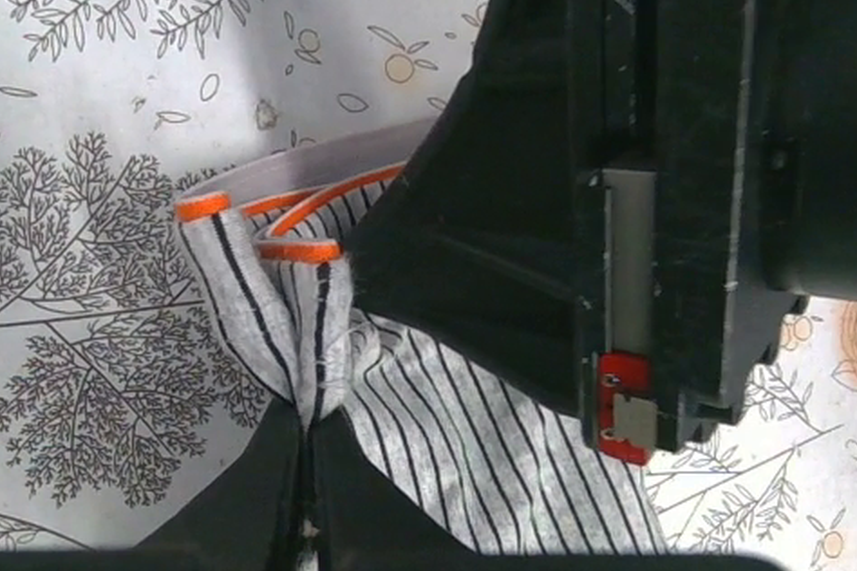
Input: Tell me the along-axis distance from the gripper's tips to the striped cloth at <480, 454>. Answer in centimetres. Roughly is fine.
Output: 2
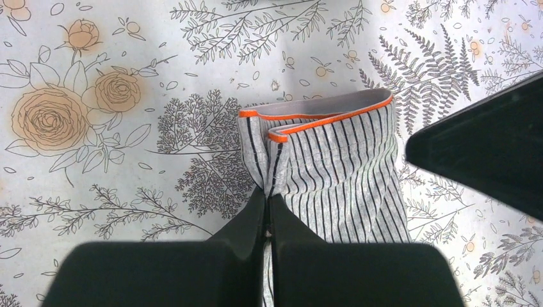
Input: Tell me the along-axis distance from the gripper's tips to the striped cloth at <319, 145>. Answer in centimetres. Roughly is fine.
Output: 3
